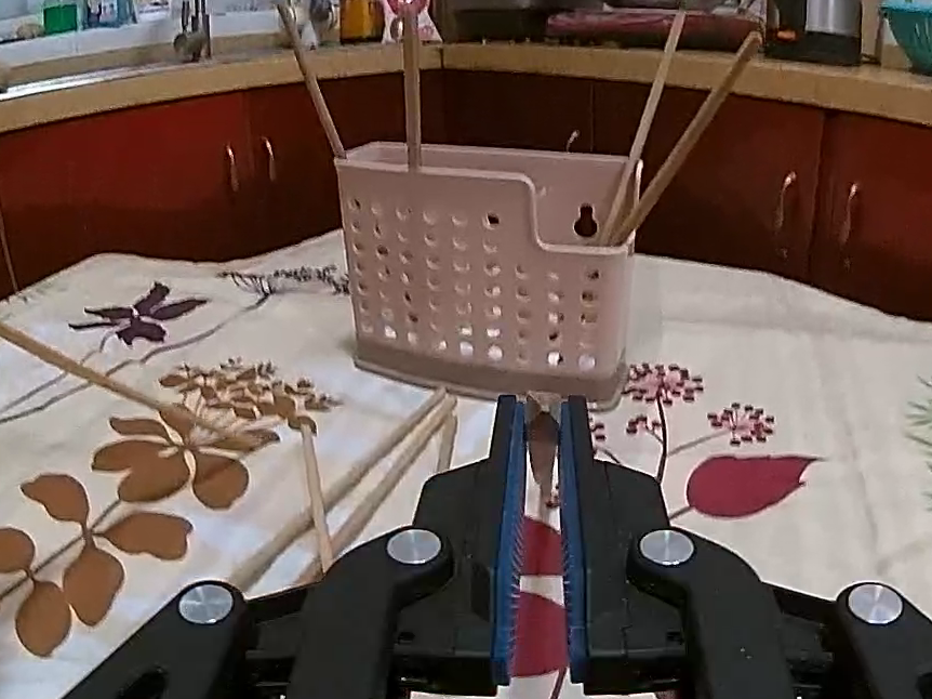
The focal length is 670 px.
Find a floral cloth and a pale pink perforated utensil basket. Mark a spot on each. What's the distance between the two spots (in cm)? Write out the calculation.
Floral cloth: pixel (10, 513), depth ≈ 26.4 cm
Pale pink perforated utensil basket: pixel (478, 289), depth ≈ 39.6 cm
Offset in the image plane ≈ 29.1 cm
Depth offset = 39.6 - 26.4 = 13.2 cm
Total distance = sqrt(offset in the image plane^2 + depth offset^2) = sqrt(29.1^2 + 13.2^2) = 32.0 cm
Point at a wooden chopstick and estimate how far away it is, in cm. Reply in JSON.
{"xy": [652, 196], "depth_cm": 36.5}
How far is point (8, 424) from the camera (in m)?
0.34
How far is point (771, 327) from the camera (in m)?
0.52
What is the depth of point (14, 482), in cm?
28.9
